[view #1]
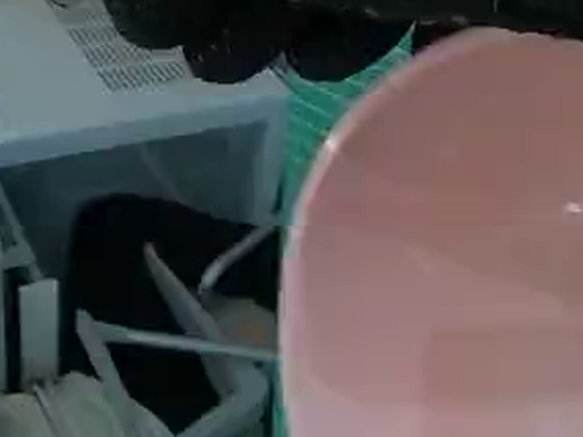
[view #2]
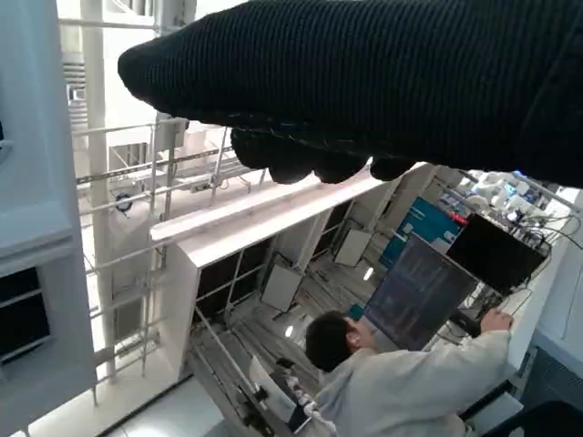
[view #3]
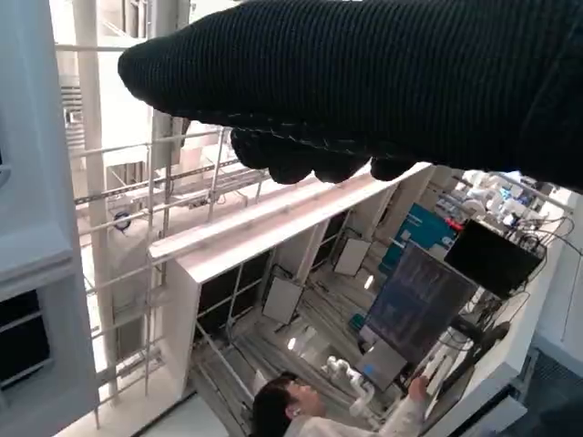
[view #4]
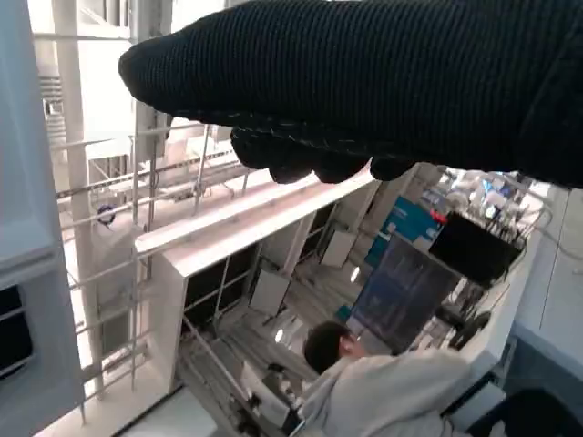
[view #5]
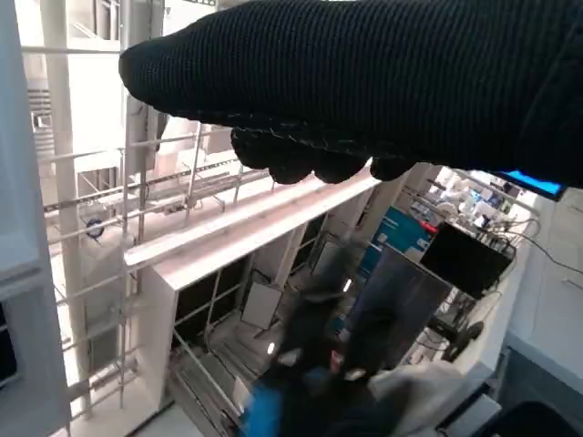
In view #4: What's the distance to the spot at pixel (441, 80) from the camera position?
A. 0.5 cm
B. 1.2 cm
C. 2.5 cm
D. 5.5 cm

D.

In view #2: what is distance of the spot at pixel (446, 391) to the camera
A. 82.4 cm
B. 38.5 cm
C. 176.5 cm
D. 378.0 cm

A.

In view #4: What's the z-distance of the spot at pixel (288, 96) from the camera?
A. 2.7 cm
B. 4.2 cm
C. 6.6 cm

C.

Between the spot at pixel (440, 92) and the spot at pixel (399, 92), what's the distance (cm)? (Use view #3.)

0.6 cm

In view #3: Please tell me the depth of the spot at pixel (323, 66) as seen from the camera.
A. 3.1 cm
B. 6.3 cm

B.

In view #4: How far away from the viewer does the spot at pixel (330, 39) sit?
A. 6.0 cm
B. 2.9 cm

A.

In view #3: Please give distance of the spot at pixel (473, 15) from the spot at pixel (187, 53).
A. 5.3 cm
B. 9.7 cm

A.

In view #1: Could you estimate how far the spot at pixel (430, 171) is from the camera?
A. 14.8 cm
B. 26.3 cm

A.

